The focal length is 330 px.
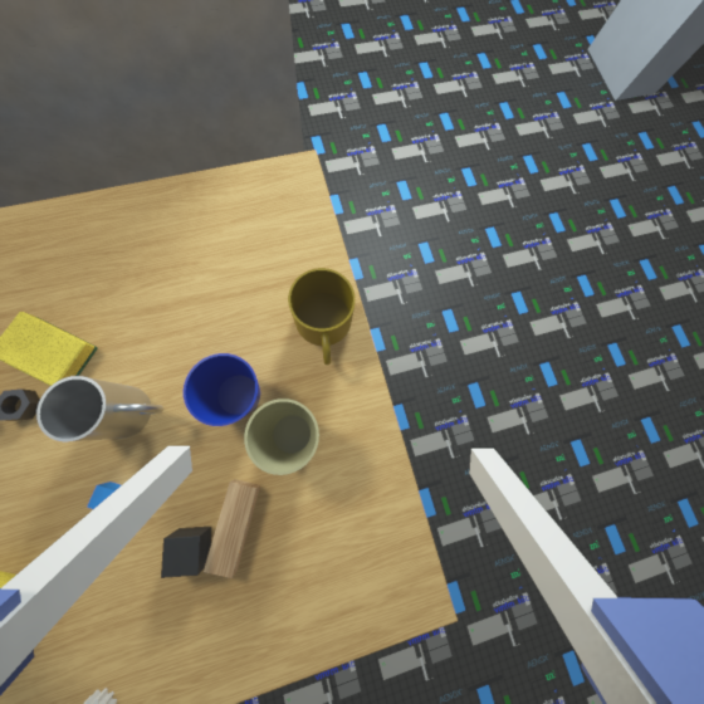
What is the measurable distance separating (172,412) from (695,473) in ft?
6.722

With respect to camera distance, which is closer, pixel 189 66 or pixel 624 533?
pixel 189 66

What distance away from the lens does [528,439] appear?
1.424 m

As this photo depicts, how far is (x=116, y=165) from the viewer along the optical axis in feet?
2.305

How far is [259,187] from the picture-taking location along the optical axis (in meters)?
0.540

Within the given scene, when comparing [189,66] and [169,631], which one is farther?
[189,66]

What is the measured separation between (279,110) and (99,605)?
0.872 metres

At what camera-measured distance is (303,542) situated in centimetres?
42.9

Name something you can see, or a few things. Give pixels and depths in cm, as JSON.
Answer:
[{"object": "block", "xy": [231, 528], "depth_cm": 40.7}, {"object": "sponge", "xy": [44, 350], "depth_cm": 43.6}, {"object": "cup", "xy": [282, 436], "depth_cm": 45.3}, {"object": "mug", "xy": [322, 307], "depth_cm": 49.7}]

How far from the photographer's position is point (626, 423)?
4.809 ft

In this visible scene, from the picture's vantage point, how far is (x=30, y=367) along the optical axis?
43.1 centimetres

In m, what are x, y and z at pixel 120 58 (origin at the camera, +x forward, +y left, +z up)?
(0.529, 0.372, 0.471)

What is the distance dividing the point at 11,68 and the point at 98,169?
0.201 meters

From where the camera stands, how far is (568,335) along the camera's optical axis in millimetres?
1541

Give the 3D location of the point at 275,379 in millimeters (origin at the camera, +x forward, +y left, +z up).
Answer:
(473, 109, -39)

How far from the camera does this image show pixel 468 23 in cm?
193.6

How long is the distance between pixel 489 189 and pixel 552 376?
988 mm

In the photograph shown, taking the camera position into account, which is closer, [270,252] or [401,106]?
[270,252]
